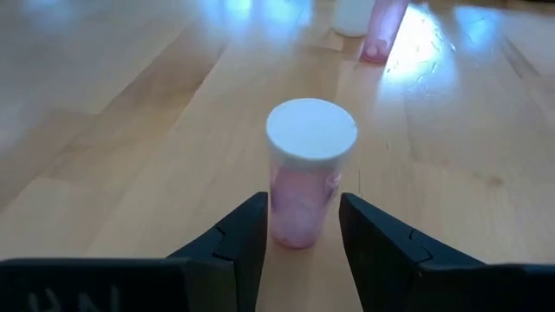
**Question:** If the camera may only move in a straight line, which of the white cap at pixel (310,126) or the pink bottle at pixel (388,12) is the longer trip to bump?
**Answer:** the pink bottle

**Question:** Seen through the front of a slide of this image, which side holds the pink bottle at pixel (388,12), left or right?
**Answer:** right

